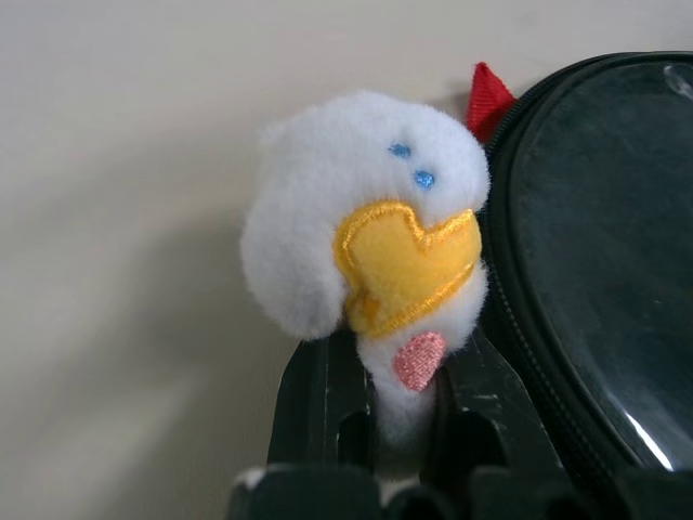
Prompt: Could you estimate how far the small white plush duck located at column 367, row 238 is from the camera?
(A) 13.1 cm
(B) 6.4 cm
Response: B

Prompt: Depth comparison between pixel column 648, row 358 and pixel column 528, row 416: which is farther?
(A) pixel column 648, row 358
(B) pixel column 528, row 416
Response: A

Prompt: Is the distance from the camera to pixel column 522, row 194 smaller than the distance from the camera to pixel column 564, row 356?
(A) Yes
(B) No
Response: B

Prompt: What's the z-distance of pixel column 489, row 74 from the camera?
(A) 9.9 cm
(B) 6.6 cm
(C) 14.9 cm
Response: C

